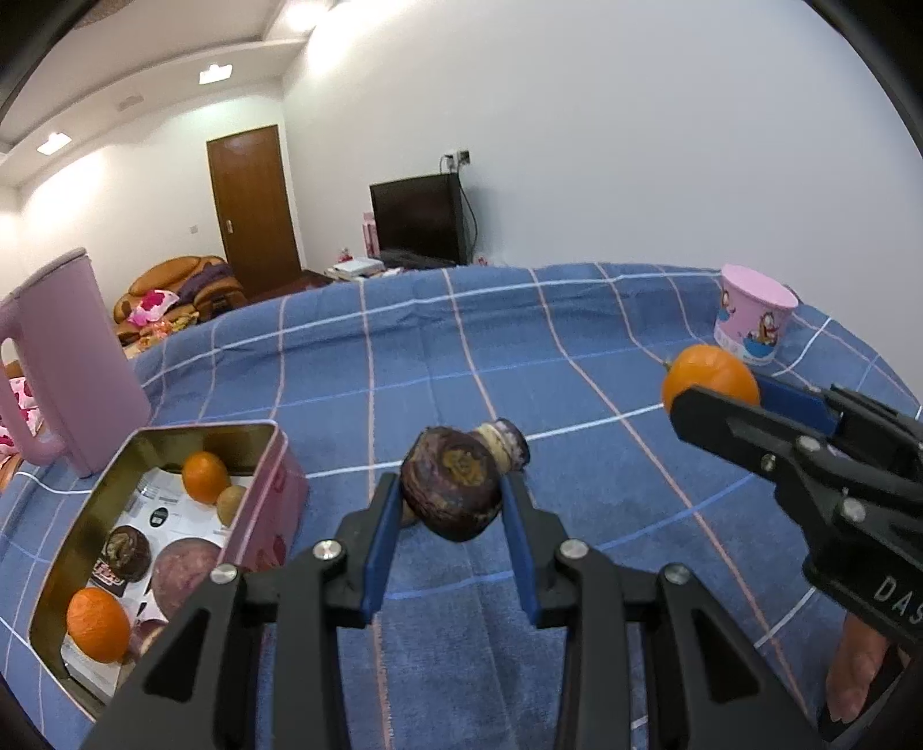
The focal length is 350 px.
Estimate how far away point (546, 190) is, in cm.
116.1
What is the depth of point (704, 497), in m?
0.165
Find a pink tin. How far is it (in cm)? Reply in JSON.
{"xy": [745, 306], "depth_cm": 26.2}
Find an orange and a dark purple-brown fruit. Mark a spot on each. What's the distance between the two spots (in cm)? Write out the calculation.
Orange: at (706, 366), depth ≈ 9.4 cm
Dark purple-brown fruit: at (450, 475), depth ≈ 11.3 cm
Difference in the image plane ≈ 9.2 cm
Depth difference = 11.3 − 9.4 = 1.9 cm
Straight-line distance = √(difference in the image plane² + depth difference²) = √(9.2² + 1.9²) = 9.4 cm
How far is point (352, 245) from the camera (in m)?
2.730
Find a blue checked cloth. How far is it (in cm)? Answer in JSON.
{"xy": [559, 350], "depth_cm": 32.4}
